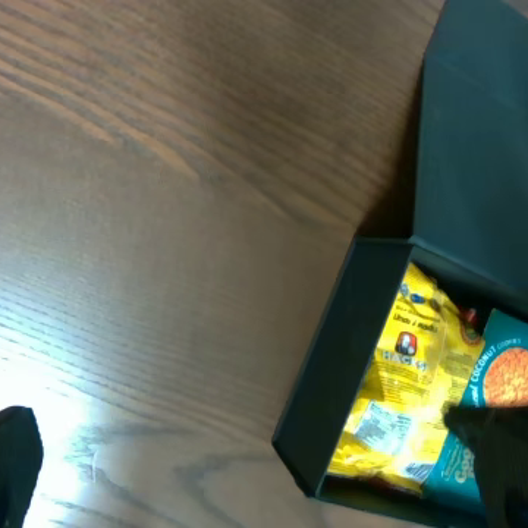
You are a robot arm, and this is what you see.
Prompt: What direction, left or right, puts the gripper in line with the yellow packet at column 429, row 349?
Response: right

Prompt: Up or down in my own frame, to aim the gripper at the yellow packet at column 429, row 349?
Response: down

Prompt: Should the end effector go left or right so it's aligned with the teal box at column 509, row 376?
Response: right

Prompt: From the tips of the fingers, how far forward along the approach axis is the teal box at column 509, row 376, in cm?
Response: 23.3 centimeters

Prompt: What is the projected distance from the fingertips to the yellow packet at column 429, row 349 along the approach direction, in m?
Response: 0.213 meters

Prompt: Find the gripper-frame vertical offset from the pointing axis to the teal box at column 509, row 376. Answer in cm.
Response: 17.6 centimeters down

